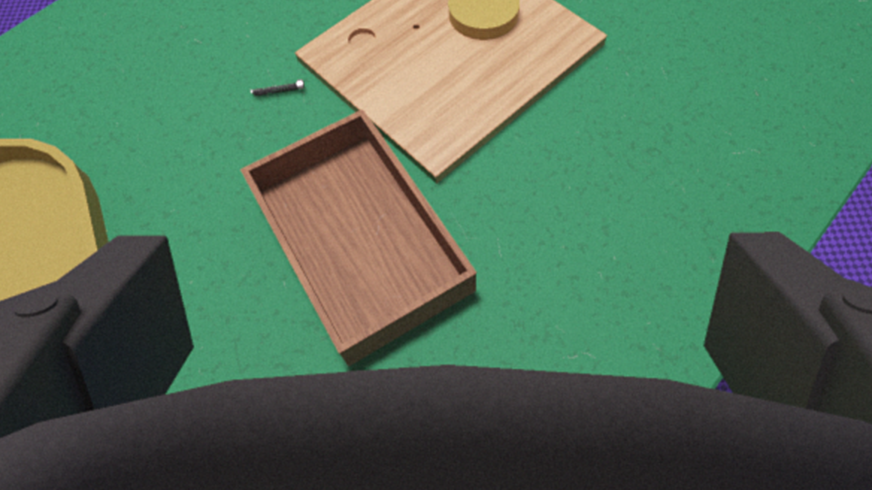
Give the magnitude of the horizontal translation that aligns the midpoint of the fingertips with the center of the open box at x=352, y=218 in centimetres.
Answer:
13 cm
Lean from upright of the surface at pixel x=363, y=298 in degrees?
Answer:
90°
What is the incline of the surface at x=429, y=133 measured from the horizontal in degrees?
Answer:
0°
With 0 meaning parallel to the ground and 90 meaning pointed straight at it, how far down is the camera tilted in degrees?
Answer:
64°
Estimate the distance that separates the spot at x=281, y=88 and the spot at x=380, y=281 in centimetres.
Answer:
16 cm
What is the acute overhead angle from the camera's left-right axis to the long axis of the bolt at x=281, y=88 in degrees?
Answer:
9°
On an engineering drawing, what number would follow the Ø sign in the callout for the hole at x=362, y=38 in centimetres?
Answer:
2 cm
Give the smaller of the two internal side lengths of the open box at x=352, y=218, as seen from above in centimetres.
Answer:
7 cm
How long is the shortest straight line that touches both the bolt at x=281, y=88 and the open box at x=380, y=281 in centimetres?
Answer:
5 cm
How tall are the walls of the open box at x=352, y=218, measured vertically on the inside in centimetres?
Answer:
2 cm
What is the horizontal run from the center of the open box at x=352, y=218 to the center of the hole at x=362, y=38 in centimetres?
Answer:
15 cm
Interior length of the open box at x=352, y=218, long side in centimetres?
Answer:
12 cm
